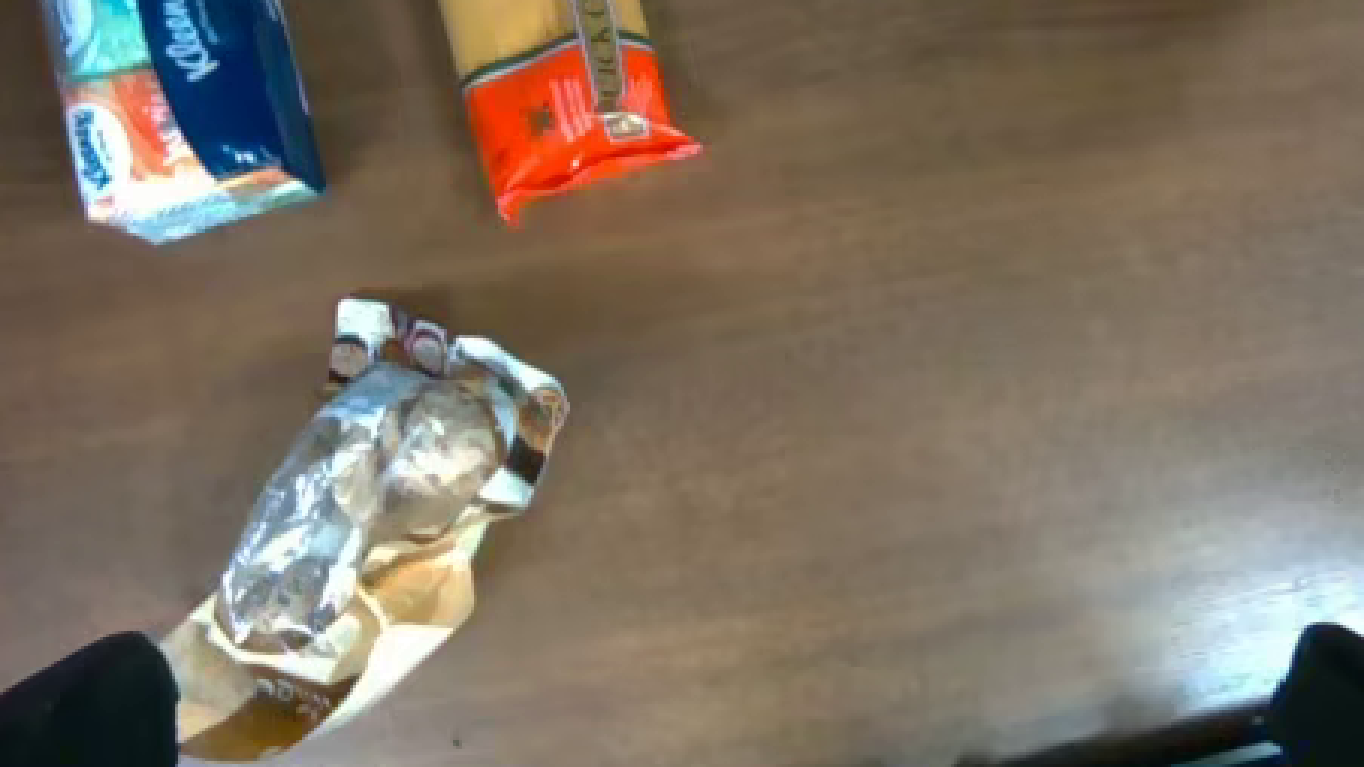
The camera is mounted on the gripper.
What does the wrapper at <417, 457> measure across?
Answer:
3.6 inches
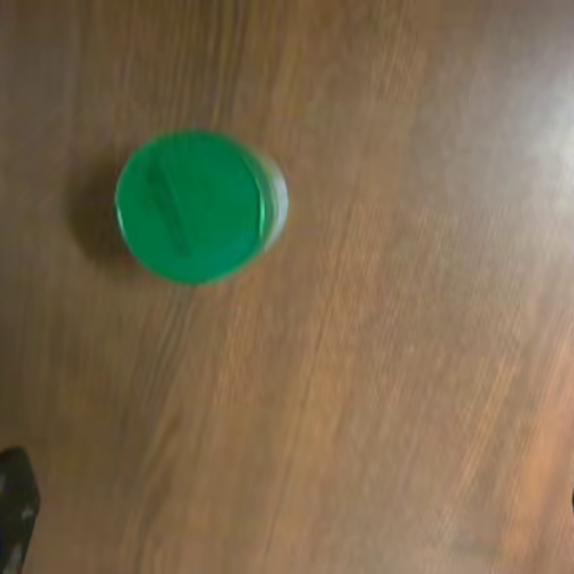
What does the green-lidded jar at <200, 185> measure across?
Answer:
2.7 inches
